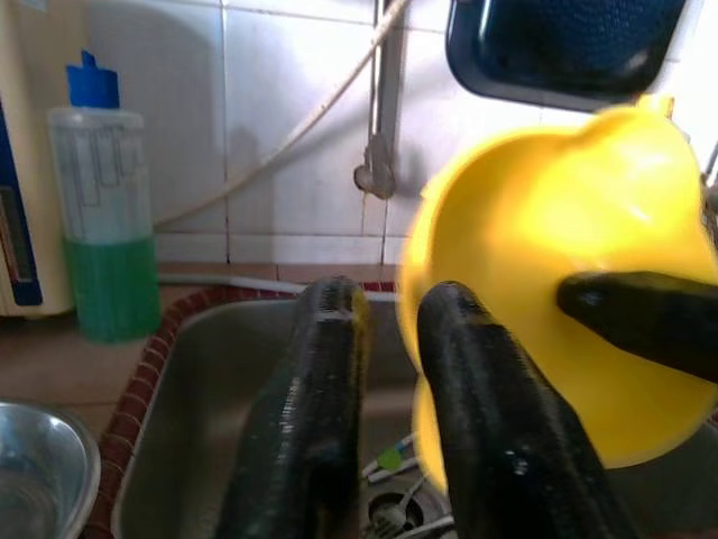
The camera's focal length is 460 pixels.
Compare the depth of the surface at (213, 298) and the bowl near (560, 226); which is closer to the camera? Reply in plain English.
Closer: the bowl near (560, 226)
Need depth of the surface at (28, 241) from the camera. Reply in plain English.
Estimated at 31.4cm.
How far from the bowl near (560, 226) is the surface at (28, 241)? Reply in plain English.
It comes to 34.3cm.
Which one is closer up, the surface at (40, 301) or the surface at (465, 417)? Reply in plain English.
That would be the surface at (465, 417).
What's the range from the camera to the surface at (294, 373)? Reply in plain English.
The depth is 6.6cm.
